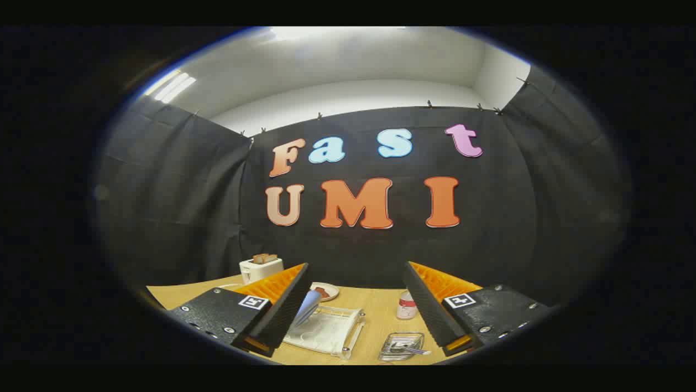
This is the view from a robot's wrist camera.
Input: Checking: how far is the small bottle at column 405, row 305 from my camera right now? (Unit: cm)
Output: Roughly 37.1 cm.
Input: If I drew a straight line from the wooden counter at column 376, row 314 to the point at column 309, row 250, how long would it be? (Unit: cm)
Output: Roughly 49.0 cm.
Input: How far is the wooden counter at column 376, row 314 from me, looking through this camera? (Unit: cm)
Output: Roughly 47.0 cm.
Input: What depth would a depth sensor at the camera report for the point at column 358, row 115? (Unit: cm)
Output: Roughly 93.2 cm.
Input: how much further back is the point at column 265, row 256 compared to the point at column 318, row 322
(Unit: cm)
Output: Roughly 28.0 cm.
